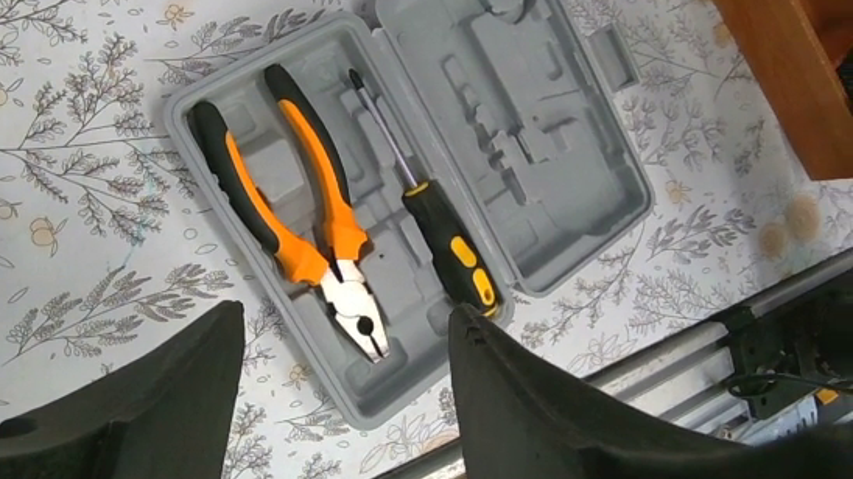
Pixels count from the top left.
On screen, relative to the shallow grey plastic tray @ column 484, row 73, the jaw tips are lower.
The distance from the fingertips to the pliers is 0.17 m.
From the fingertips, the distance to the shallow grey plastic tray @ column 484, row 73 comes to 0.26 m.
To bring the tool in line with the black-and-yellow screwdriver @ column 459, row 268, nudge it right.
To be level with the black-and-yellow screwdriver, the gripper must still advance 0.12 m.
